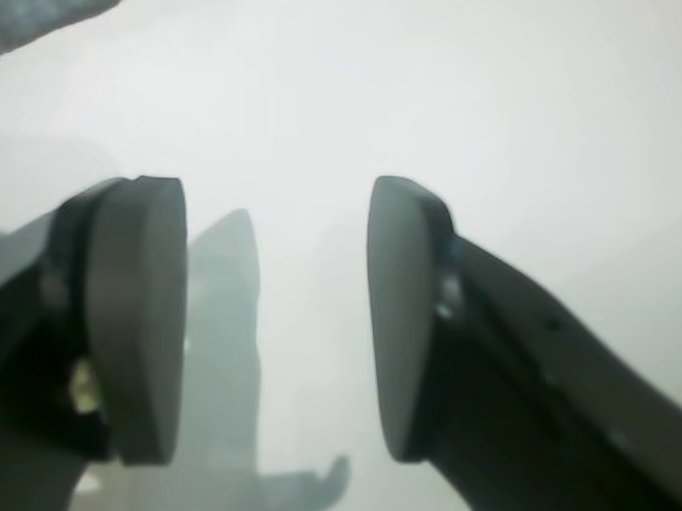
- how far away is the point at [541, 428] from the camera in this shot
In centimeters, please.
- 6.8 cm
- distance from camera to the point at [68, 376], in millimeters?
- 85 mm
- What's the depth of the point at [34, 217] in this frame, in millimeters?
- 142 mm
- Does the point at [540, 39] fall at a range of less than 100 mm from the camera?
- No
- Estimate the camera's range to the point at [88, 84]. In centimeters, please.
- 14.2 cm
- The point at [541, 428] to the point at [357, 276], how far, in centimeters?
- 11.7 cm
